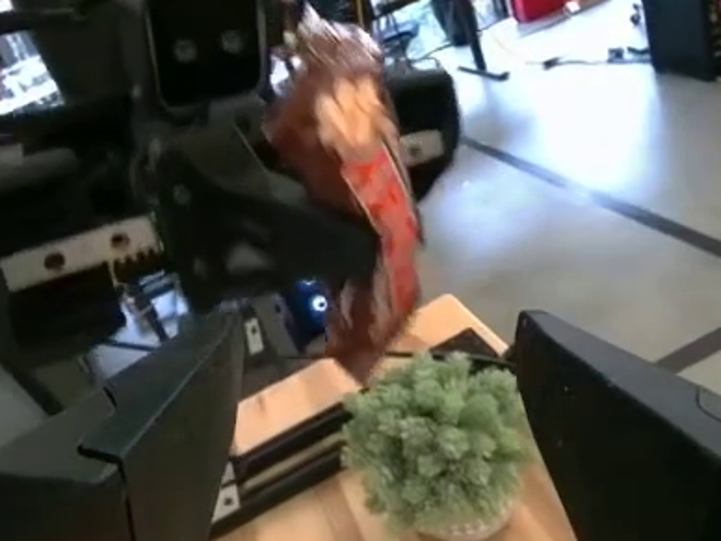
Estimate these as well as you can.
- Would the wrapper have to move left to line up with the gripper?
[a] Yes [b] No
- b
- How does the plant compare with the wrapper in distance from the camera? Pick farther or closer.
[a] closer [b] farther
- b
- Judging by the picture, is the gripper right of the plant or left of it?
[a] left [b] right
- a
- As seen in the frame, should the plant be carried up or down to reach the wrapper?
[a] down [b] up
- b
